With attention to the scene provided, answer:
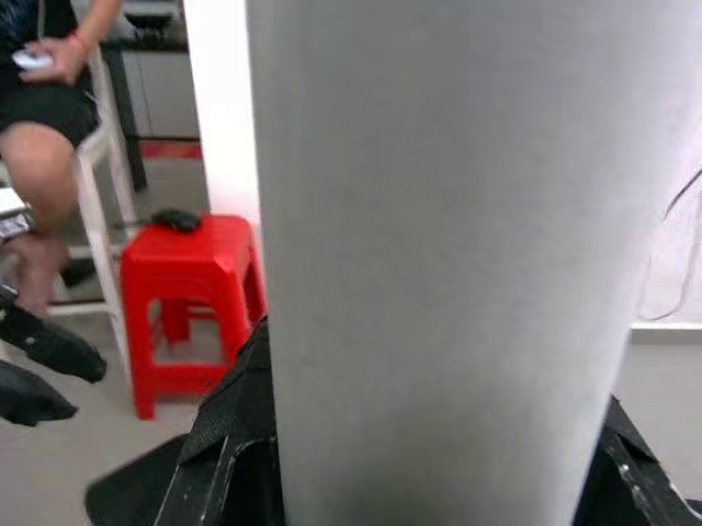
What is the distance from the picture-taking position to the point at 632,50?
0.04 m

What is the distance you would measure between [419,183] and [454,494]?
40mm

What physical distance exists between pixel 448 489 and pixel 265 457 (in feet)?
0.08

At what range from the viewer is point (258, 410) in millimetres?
65

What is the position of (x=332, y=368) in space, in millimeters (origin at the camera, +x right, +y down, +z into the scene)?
(-2, 13, 52)

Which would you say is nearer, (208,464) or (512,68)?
(512,68)

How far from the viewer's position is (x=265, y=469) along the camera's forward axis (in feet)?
0.20

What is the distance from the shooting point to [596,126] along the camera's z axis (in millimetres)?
42

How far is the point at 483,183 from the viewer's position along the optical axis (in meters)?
0.04

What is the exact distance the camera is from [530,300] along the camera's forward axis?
0.157 ft

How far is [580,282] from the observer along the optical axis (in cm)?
4.7

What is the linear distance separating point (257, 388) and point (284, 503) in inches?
0.66

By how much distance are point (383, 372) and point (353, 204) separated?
0.02m

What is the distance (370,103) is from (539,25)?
16 mm

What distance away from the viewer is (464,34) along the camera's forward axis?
0.04 metres

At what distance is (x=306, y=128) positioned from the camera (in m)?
0.04

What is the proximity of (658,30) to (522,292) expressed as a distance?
0.03 meters

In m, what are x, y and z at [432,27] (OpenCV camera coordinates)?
(0.007, -0.021, 0.039)

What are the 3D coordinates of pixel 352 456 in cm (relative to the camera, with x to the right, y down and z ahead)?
(0.0, 2.4, 5.5)
